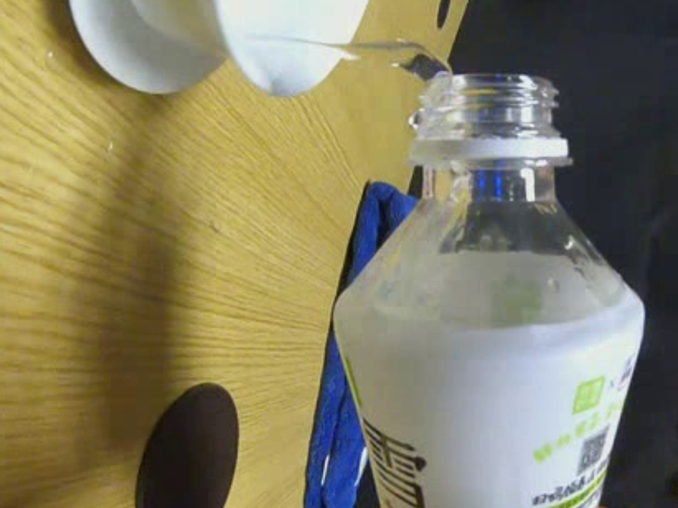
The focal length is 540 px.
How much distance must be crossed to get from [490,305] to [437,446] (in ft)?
0.095

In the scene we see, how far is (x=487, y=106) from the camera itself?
8.6 cm

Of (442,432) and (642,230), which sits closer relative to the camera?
(442,432)

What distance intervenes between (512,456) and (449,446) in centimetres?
1.1

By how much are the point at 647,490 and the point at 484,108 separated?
0.551m

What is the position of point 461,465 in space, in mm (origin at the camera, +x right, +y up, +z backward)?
(19, -41, -81)

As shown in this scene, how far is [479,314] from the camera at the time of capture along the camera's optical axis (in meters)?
0.077

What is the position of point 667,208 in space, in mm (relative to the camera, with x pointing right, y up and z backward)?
(383, 67, -534)

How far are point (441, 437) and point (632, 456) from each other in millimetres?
512

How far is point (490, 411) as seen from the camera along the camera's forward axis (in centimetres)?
7.6

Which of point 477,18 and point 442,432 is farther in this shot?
point 477,18

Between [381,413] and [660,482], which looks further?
[660,482]

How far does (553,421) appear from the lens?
0.075 meters

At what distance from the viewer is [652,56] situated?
0.598 meters

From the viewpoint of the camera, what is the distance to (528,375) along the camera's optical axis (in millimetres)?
73

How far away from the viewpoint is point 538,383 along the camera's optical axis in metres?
0.073

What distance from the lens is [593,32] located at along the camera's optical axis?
2.052 ft

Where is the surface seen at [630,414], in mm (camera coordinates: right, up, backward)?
(301, -196, -469)

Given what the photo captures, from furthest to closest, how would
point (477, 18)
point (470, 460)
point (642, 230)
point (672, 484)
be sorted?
1. point (477, 18)
2. point (642, 230)
3. point (672, 484)
4. point (470, 460)

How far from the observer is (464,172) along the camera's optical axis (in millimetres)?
90

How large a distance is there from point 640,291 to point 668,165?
0.192m

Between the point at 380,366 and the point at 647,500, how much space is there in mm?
537

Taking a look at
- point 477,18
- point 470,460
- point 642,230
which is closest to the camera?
point 470,460
